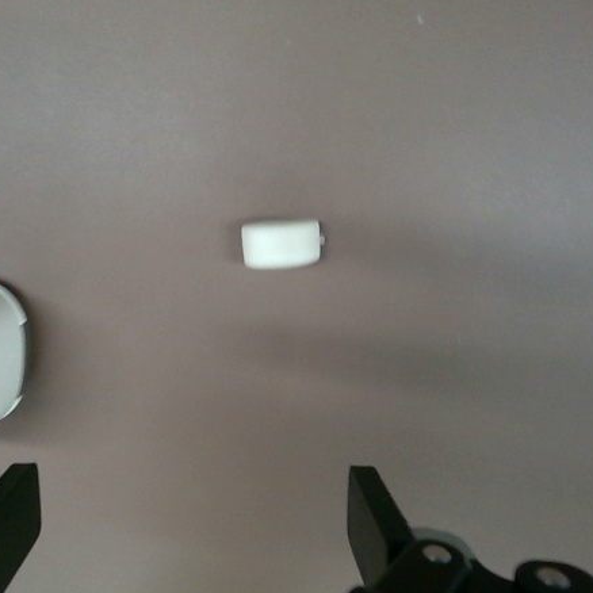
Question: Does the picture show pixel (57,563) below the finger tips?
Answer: yes

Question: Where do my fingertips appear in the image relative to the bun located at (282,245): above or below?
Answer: below

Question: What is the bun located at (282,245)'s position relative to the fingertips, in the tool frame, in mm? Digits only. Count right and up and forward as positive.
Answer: [53, 81, 251]

